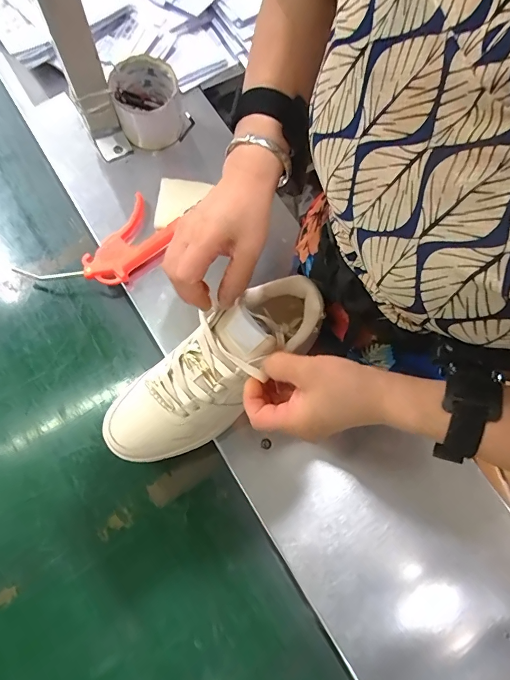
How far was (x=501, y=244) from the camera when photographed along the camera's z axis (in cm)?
17.8

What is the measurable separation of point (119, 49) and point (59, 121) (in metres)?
0.130

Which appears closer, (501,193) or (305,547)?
(501,193)

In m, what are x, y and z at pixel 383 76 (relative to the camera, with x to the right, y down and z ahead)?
(0.065, -0.133, 0.201)

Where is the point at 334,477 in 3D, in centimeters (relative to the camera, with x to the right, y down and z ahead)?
(8.7, 15.1, 43.5)

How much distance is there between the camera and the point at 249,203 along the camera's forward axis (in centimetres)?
31.5

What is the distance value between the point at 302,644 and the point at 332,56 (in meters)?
0.505

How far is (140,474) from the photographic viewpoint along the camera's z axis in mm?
448

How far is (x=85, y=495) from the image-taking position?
0.440 m

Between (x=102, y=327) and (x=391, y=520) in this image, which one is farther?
(x=102, y=327)

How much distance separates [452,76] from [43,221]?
1.641 feet

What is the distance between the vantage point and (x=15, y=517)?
428 millimetres

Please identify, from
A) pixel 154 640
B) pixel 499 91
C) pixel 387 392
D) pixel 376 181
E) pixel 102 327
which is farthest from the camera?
pixel 102 327

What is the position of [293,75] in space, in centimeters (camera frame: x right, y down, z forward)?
(3.1, -21.0, 31.7)

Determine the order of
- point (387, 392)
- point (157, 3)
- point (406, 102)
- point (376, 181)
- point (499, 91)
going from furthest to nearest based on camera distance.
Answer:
point (157, 3), point (387, 392), point (376, 181), point (406, 102), point (499, 91)

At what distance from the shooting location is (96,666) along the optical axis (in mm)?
396

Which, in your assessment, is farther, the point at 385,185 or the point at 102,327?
the point at 102,327

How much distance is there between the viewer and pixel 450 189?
0.190 meters

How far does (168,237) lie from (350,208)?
308 millimetres

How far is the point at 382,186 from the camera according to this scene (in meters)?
0.217

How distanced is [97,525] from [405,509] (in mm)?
337

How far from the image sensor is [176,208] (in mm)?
524

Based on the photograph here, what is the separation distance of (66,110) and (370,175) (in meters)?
0.526
